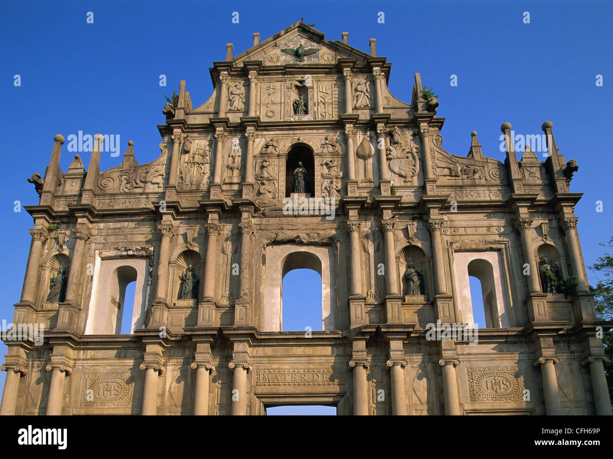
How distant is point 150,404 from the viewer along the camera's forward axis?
16830mm

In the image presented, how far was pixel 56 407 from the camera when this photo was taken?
16903 millimetres

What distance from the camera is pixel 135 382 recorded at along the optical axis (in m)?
17.5

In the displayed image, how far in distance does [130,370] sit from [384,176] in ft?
32.4

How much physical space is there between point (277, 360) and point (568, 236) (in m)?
9.74

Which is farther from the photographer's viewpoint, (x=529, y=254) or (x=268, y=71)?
(x=268, y=71)

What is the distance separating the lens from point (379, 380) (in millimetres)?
17148

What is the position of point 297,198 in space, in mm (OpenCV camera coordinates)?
(-311, -1032, 20236)

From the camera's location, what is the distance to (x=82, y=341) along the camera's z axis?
18.0 meters

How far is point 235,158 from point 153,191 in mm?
2978

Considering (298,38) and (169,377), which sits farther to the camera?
(298,38)

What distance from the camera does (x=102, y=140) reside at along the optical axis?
21.3 m

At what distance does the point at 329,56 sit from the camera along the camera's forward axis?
2306 centimetres

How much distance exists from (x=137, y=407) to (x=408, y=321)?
8087 mm

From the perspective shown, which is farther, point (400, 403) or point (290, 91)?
point (290, 91)

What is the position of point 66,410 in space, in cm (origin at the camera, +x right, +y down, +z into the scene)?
(-677, 512, 1731)

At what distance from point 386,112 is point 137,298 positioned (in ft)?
34.5

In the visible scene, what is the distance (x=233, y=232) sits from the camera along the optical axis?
1957cm

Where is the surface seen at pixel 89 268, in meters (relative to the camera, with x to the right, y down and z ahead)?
(-6.85, 1.24, 19.43)

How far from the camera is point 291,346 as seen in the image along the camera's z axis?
58.1 ft

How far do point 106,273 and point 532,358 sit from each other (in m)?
13.2
